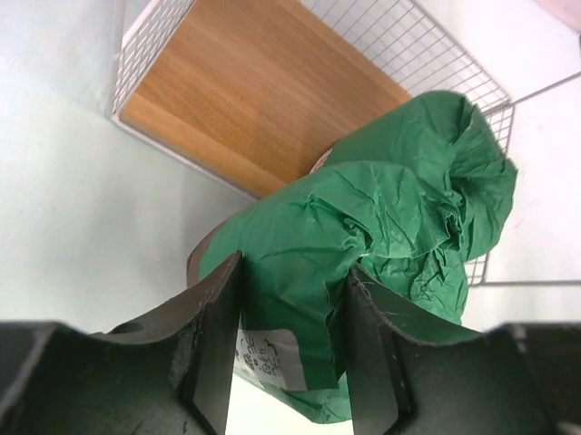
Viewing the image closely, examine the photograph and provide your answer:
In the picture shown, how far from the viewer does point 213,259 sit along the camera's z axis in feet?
0.51

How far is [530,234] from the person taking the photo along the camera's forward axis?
0.45 metres

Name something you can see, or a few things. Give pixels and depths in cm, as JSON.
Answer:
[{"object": "bottom board", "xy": [255, 101], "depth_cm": 29.2}, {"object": "green wrap", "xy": [300, 227], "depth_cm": 11.5}]

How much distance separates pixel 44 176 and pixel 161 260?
0.291 ft

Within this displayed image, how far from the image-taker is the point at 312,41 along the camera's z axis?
33.5cm

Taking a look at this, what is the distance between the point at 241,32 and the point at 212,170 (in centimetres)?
12.6

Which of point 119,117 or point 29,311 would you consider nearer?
point 29,311

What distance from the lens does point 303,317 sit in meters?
0.11

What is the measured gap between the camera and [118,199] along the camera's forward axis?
0.24 meters

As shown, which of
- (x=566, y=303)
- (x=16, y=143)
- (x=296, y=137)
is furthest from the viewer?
(x=566, y=303)

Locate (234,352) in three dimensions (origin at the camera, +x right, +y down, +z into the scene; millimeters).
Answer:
(-18, 51, 129)

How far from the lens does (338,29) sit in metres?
0.35

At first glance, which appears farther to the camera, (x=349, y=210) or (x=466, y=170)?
(x=466, y=170)

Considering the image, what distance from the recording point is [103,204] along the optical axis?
23.5 cm

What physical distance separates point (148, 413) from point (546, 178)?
0.60 metres

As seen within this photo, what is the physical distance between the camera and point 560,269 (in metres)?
0.47

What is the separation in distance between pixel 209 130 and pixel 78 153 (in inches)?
3.49

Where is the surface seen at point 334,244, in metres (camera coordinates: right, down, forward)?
(0.015, 0.010, 0.111)
